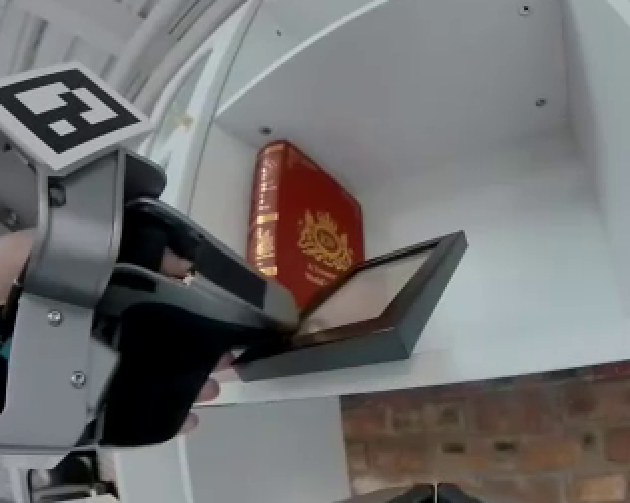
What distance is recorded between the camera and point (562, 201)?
0.293 m

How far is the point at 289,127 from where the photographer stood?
1.308 feet

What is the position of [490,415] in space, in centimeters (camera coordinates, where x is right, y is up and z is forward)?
(22.1, -21.2, 30.8)

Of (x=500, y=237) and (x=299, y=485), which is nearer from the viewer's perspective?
(x=299, y=485)

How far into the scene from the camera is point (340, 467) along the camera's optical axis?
347 mm

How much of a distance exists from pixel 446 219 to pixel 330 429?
329 mm

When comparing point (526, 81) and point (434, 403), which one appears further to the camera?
point (434, 403)

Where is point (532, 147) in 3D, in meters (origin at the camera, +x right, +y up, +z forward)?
(0.271, 0.160, 0.344)

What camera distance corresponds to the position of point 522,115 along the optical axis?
1.071 feet

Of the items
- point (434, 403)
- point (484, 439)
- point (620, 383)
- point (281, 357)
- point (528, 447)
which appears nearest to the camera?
point (281, 357)

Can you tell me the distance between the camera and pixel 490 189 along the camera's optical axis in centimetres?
36.4

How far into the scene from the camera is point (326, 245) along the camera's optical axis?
0.386 m

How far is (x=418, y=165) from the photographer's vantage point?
1.445ft

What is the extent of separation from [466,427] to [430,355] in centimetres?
32.4

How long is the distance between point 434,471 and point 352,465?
15.5 cm

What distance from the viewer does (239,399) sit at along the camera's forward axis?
196 millimetres

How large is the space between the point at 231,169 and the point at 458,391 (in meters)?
0.411

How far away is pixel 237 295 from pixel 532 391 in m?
0.360

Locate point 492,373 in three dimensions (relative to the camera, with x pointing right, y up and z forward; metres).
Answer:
(0.065, -0.044, 0.093)

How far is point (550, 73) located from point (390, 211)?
0.918 feet

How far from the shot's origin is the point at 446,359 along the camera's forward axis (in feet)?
0.352

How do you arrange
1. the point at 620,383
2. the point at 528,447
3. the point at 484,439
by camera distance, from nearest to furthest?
the point at 620,383
the point at 528,447
the point at 484,439
